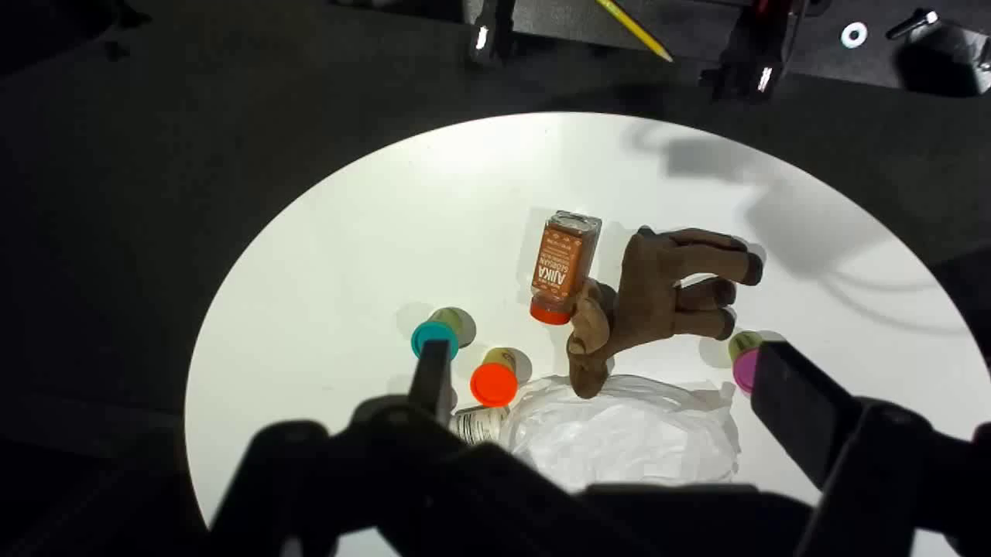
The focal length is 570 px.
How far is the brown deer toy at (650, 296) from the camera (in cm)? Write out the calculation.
Actual size ≈ 19.2 cm
Endpoints: (572, 331), (754, 252)
Size in pixels = √((754 - 572)² + (331 - 252)²) = 198 px
Distance from the camera = focal length · actual size / size in pixels = 570 · 19.2 / 198 = 55.3 cm
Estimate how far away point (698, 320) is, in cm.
56.0
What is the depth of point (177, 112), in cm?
145.9
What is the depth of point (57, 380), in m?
1.861
